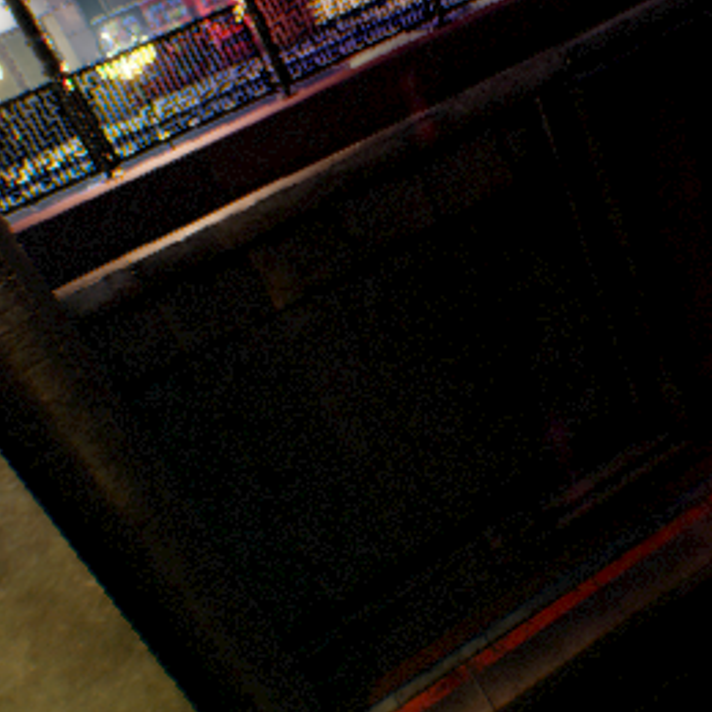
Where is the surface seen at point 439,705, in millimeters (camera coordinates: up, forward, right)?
(-4337, 11616, 1169)

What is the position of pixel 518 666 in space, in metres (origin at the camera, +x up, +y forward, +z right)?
(-3.89, 11.50, 2.18)

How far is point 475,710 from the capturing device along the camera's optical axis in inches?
445

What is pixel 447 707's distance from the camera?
11.5 meters

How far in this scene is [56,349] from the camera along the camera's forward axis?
844cm

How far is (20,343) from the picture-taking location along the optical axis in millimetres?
8246

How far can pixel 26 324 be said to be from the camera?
8.23 meters

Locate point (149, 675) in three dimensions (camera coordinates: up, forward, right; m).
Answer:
(-3.08, 9.50, -1.93)

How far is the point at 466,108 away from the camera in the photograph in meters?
10.8

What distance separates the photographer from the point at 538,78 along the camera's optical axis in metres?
10.9

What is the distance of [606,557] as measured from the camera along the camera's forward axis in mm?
12206

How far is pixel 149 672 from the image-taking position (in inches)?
374
